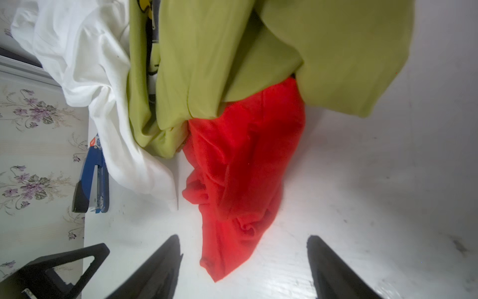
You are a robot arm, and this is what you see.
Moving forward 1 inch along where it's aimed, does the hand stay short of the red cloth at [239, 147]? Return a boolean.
true

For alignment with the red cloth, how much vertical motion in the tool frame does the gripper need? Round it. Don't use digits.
up by one inch

